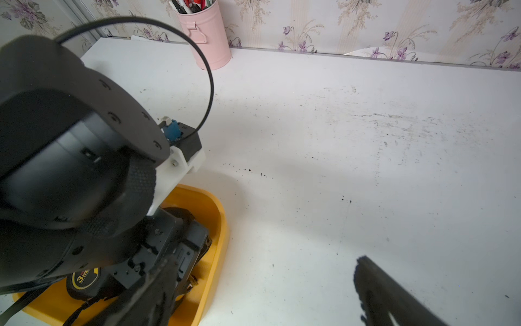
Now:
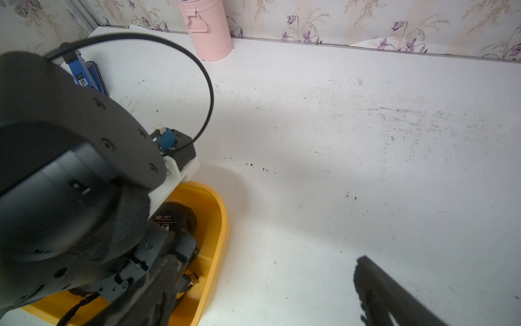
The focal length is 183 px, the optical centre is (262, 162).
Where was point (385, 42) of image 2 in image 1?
[377, 51]
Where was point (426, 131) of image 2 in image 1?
[417, 136]
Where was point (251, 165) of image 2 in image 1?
[249, 170]
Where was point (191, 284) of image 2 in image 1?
[190, 285]
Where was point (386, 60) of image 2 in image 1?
[378, 68]
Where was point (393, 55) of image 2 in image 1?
[385, 63]
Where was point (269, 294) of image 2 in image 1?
[267, 296]
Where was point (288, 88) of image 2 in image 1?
[285, 96]
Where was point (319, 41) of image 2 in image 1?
[314, 50]
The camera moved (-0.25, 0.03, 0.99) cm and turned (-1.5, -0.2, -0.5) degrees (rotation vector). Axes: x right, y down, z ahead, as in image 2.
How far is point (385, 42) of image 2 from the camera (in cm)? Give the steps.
Same point in image 1: (377, 51)
Lens distortion: small, but non-square pixels can throw off triangulation
Estimated depth ≈ 42.8 cm
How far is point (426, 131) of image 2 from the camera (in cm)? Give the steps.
Same point in image 1: (417, 136)
Lens distortion: small
Corrected for the turn = (417, 136) rotated by (1.5, 0.2, 0.5) degrees = (419, 132)
Parallax in x = 419 − 426 = -7 px, too small to triangulate
Estimated depth ≈ 31.2 cm
